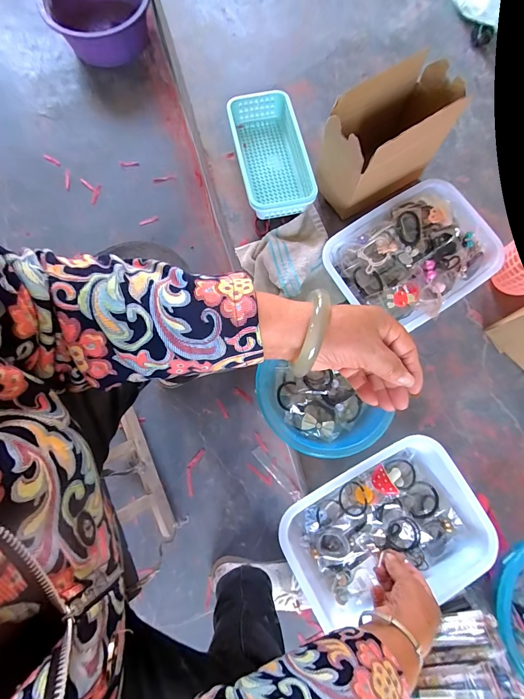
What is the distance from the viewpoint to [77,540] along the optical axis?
0.213 m

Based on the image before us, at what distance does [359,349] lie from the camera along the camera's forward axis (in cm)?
25.2

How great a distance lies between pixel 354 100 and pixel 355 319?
1.487 feet

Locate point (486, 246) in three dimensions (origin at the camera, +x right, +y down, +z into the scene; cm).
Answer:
(38.8, -17.8, 56.6)

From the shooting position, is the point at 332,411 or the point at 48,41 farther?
the point at 48,41

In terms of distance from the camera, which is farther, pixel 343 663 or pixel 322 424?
pixel 322 424

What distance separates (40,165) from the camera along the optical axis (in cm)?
89.7

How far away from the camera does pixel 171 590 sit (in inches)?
27.27

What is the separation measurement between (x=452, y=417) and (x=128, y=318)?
58.4cm

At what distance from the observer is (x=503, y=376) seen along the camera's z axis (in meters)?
0.605

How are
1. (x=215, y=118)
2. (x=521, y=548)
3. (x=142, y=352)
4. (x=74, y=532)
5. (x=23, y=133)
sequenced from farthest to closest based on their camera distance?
(x=23, y=133) → (x=215, y=118) → (x=521, y=548) → (x=142, y=352) → (x=74, y=532)

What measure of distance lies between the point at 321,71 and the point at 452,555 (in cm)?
98.5

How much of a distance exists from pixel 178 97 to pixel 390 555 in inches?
45.08

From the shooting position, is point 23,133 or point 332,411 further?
point 23,133

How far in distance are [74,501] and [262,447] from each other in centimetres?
55.7

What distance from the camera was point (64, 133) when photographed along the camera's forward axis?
0.909 meters

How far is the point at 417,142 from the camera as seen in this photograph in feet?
1.775

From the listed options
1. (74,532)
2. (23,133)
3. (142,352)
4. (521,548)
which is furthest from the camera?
(23,133)

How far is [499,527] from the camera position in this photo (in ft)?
1.840

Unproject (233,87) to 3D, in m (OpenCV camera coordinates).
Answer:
(-0.065, -0.591, 0.740)

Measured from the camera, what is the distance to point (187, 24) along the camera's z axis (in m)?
0.758

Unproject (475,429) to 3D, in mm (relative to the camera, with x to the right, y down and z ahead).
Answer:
(385, 145, 590)

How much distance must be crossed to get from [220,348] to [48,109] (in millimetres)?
1112
